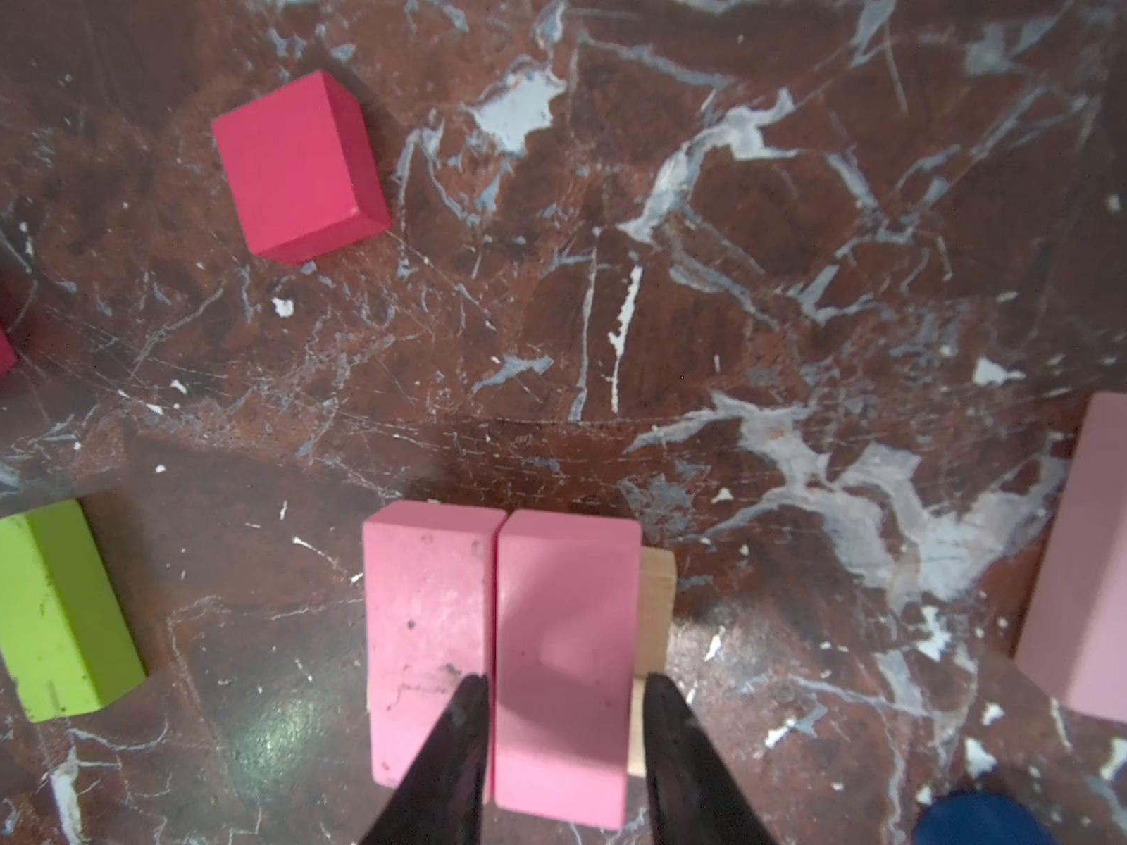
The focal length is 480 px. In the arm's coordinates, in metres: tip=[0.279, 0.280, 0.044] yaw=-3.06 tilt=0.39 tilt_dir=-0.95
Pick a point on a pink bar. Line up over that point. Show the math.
Pink bar: at (565, 558)
Going straight down, the gripper lands at: (560, 682)
Gap right in the image ≈ 0.001 m
Gap up in the image ≈ 0.025 m
Image right, in the arm's axes = (cos(yaw), sin(yaw)) = (cos(-3.06), sin(-3.06)) = (-0.997, -0.082)
Image up, in the arm's axes = (-sin(yaw), cos(yaw)) = (0.082, -0.997)
Move = gap right · image right + gap up · image up = 0.001 · (-0.997, -0.082) + 0.025 · (0.082, -0.997) = (0.001, -0.025) m
Target = tip + move = (0.279, 0.280) + (0.001, -0.025) = (0.280, 0.255) m
Distance to move = √(0.001² + (-0.025)²) = 0.025 m
Lined up before moving (within 0.02 m)? 0.025 ≥ 0.02, so no
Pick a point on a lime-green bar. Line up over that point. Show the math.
Lime-green bar: at (30, 555)
Going straight down, the gripper lands at: (560, 682)
Gap right in the image ≈ -0.161 m
Gap up in the image ≈ 0.008 m
Image right, in the arm's axes = (cos(yaw), sin(yaw)) = (cos(-3.06), sin(-3.06)) = (-0.997, -0.082)
Image up, in the arm's axes = (-sin(yaw), cos(yaw)) = (0.082, -0.997)
Move = gap right · image right + gap up · image up = -0.161 · (-0.997, -0.082) + 0.008 · (0.082, -0.997) = (0.161, 0.005) m
Target = tip + move = (0.279, 0.280) + (0.161, 0.005) = (0.440, 0.285) m
Distance to move = √(0.161² + 0.005²) = 0.161 m
Lined up before moving (within 0.02 m)? 0.161 ≥ 0.02, so no
